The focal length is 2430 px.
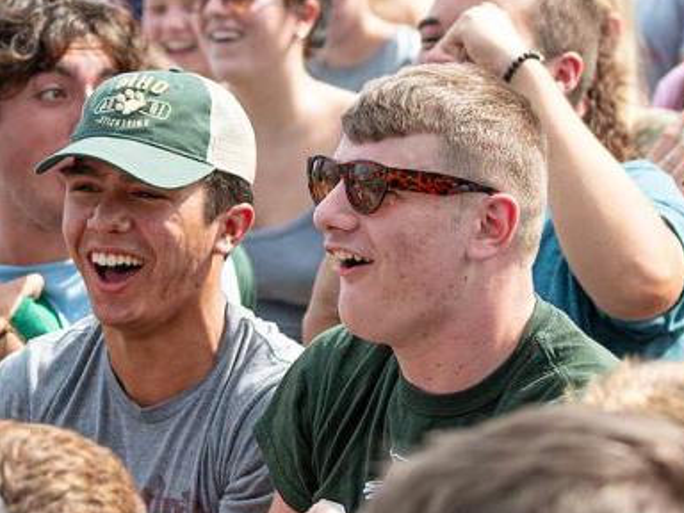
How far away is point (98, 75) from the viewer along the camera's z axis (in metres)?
5.13

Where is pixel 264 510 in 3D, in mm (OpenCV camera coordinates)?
(-133, 436, 4182)

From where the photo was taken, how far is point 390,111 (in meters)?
3.82

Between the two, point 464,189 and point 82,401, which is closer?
point 464,189

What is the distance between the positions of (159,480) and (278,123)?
1.68 metres

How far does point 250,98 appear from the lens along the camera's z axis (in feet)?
19.3

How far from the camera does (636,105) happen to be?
563 centimetres

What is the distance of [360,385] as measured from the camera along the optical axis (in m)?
3.93

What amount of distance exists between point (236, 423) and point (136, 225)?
1.28 ft

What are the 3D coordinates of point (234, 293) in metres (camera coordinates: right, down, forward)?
(-0.21, 0.07, 4.77)

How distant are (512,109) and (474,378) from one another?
1.45ft

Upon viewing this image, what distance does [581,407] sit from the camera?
2295 millimetres

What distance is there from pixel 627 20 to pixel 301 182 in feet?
2.79

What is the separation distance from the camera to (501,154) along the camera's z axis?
379 centimetres

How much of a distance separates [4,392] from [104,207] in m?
0.43

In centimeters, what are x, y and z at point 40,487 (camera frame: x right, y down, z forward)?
(-33, 25, 266)

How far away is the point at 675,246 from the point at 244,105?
1.76 m

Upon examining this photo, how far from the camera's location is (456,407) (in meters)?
3.74

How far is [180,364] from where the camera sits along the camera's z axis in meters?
4.37
